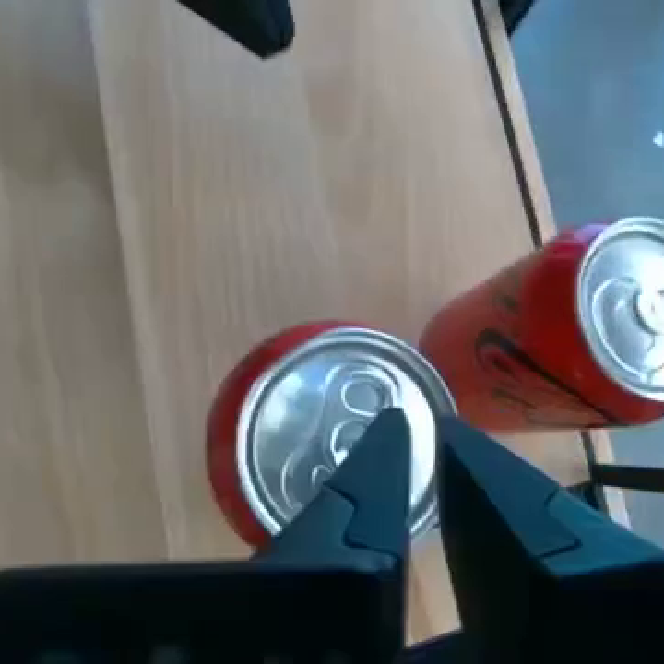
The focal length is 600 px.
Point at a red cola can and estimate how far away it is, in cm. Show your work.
Pixel: (581, 342)
Opposite edges: (535, 254), (639, 423)
Size in the image = √((639 - 535)² + (423 - 254)²) = 198 px
True size ≈ 5.9 cm
Distance from the camera = focal length × true size / size in the image = 600 × 5.9 / 198 = 17.9 cm
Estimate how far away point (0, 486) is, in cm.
26.1
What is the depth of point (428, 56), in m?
0.31
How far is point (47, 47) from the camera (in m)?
0.30
